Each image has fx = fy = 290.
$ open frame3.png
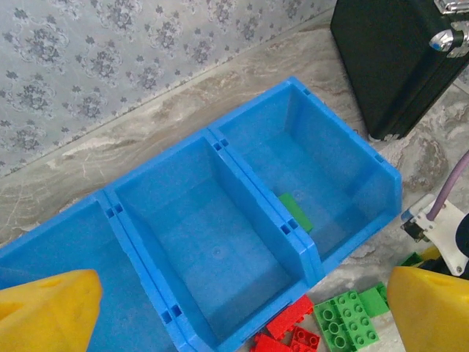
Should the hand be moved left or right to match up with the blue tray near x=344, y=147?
right
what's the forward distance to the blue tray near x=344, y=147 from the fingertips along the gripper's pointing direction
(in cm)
30.7
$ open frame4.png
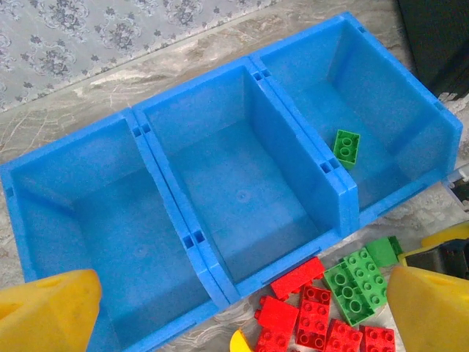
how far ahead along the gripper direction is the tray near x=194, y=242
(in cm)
14.4
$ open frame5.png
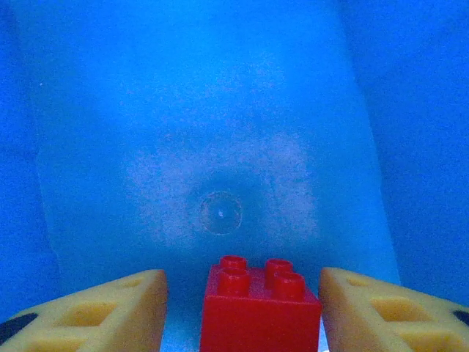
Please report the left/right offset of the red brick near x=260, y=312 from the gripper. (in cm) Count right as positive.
0.5
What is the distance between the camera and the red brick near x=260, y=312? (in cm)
7.3
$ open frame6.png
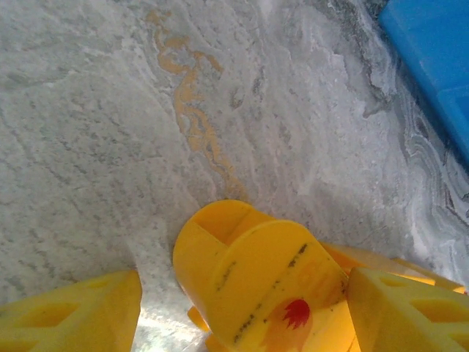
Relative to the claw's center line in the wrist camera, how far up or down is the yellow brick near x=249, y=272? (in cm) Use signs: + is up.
1.8
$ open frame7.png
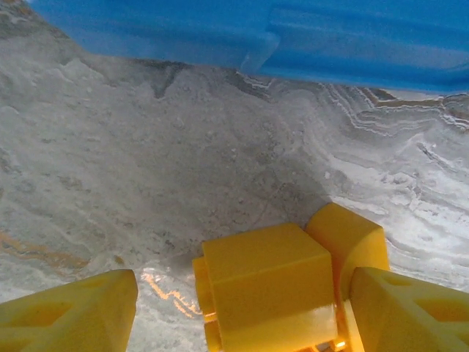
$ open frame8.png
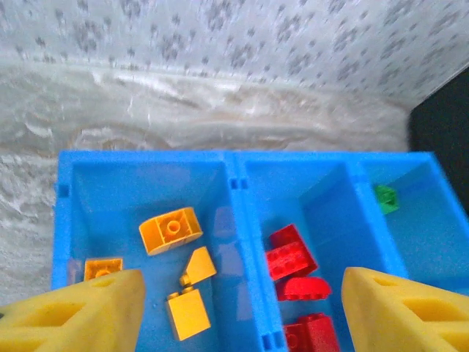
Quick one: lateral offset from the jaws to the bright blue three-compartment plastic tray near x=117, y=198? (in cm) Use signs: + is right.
-13.3
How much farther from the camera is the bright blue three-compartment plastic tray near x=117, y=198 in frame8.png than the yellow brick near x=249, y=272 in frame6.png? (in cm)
23.5
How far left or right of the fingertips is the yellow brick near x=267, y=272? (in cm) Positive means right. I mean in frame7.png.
0.8
